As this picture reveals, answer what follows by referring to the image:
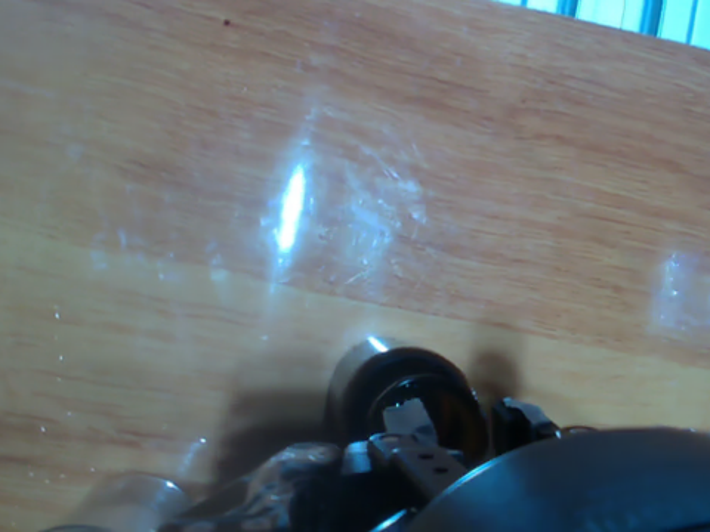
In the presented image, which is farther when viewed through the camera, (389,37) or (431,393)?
(389,37)

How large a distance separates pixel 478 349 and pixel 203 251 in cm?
14.4

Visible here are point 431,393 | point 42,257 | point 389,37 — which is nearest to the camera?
point 431,393

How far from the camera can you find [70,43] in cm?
32.3

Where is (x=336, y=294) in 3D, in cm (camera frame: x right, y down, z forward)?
(-0.9, 1.4, 32.9)

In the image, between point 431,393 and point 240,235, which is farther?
point 240,235

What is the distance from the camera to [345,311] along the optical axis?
1.079ft

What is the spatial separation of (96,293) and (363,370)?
0.480 feet

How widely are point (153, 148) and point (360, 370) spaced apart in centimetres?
15.7

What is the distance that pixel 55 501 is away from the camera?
1.021ft

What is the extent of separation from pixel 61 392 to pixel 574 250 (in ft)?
0.853

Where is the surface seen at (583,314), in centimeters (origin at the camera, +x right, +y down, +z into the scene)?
(11.5, 2.4, 34.1)

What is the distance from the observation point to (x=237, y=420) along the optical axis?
32.1 cm

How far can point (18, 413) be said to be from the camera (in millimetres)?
312

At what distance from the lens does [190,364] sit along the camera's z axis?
1.051 ft

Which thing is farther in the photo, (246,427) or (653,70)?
(653,70)

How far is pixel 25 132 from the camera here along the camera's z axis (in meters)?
0.319

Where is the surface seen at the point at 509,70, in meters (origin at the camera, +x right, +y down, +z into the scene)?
(0.079, -0.100, 0.344)

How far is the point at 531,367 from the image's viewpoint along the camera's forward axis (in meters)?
0.337

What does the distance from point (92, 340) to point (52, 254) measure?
4.5 cm

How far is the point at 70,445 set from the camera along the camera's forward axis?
1.027 feet

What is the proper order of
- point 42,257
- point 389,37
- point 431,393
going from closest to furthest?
point 431,393 → point 42,257 → point 389,37

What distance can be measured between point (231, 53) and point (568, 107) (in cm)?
17.2
